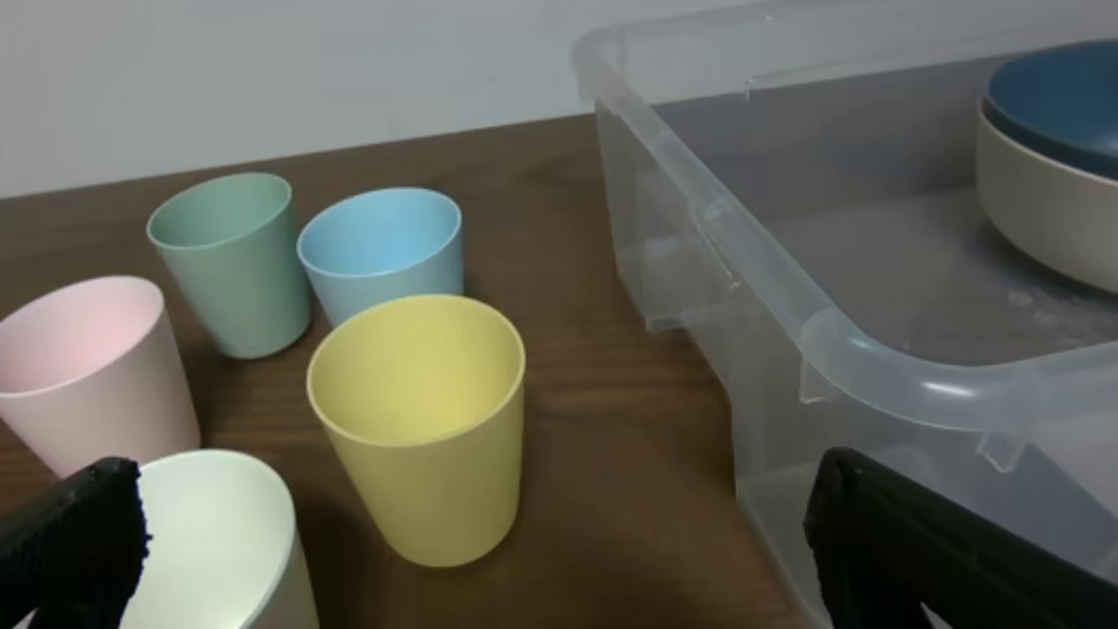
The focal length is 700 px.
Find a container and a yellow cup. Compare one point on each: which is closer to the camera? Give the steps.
Container: pixel (835, 228), depth ≈ 40.8 cm
Yellow cup: pixel (417, 370), depth ≈ 28.5 cm
Comparison: 28.5 < 40.8
Closer: yellow cup
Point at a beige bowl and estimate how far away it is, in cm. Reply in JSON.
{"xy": [1065, 211], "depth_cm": 30.9}
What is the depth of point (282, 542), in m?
0.196
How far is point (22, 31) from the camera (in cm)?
54.9
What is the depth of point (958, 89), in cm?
38.5
